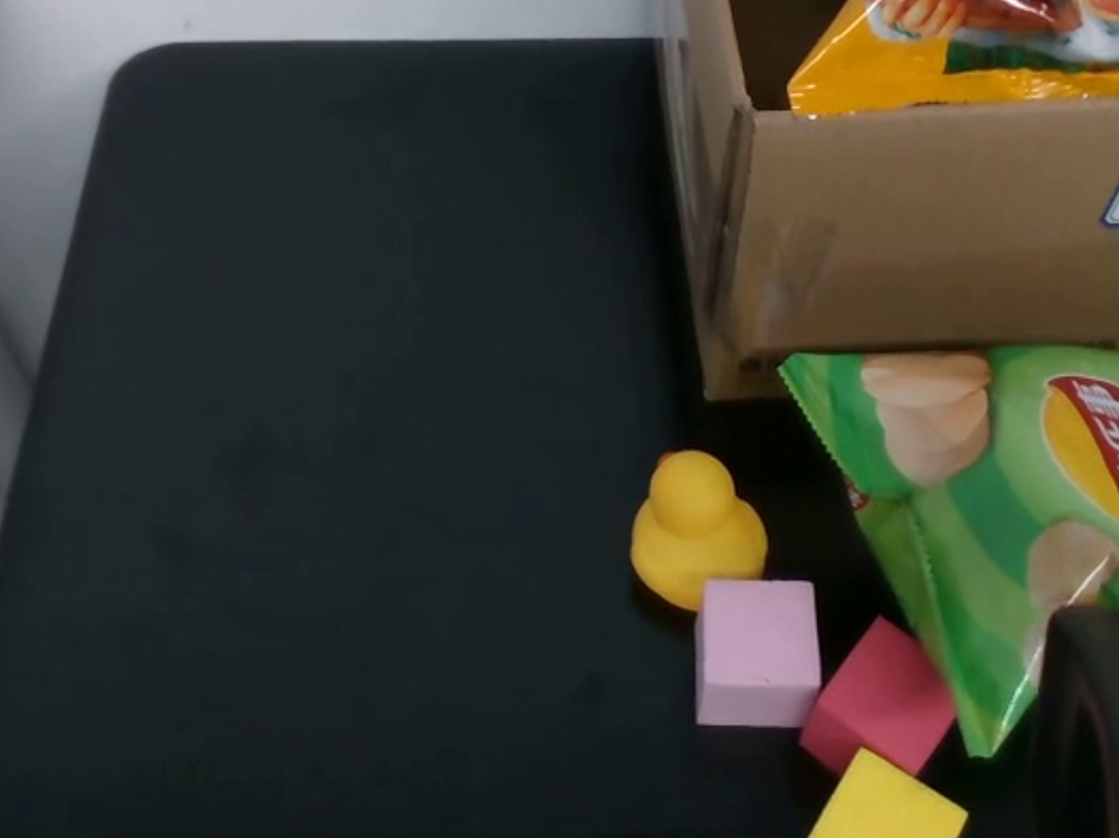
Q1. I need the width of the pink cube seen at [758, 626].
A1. About 3.8 cm.

